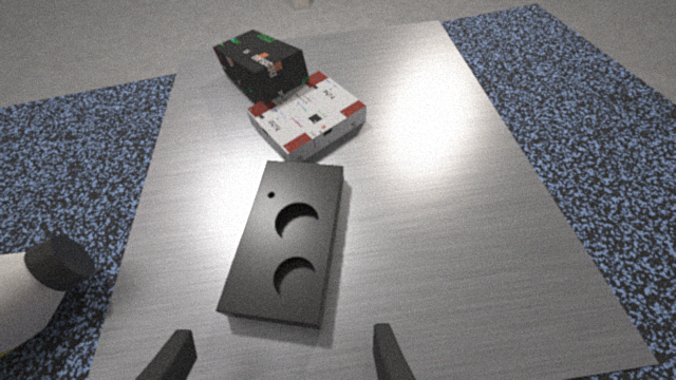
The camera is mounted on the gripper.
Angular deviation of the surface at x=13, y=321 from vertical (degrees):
11°
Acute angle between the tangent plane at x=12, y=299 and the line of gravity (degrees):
32°
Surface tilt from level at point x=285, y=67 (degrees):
79°
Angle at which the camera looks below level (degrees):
57°
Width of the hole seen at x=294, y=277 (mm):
24 mm
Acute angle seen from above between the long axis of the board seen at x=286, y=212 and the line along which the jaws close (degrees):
81°
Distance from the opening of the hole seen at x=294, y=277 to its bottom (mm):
8 mm
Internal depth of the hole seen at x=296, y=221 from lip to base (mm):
10 mm
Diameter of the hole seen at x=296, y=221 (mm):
28 mm
